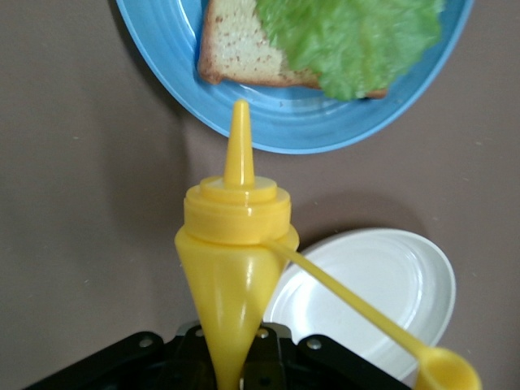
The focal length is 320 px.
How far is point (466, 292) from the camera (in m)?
0.337
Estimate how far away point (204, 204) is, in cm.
10.5
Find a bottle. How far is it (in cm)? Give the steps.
Location: (236, 243)
Edge pixels: (182, 224), (283, 267)
Span in the image = sqrt((283 - 182)^2 + (267 - 224)^2) = 110 px
Physical span: about 3.9 cm
Depth = focal length * physical span / span in the image = 320 * 3.9 / 110 = 11.3 cm
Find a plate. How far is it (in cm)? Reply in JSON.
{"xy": [284, 129], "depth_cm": 20.0}
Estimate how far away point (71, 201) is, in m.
0.200
